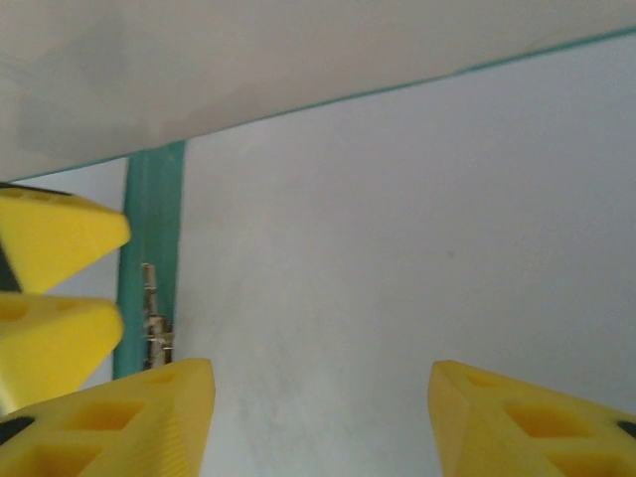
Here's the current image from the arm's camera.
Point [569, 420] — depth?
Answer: ~66 mm
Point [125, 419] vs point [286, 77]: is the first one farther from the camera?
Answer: No
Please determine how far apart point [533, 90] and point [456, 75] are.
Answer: ~28 mm
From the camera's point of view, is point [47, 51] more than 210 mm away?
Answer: Yes
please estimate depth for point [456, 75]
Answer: ~146 mm
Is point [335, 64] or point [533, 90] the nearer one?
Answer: Point [533, 90]
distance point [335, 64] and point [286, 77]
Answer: ~27 mm
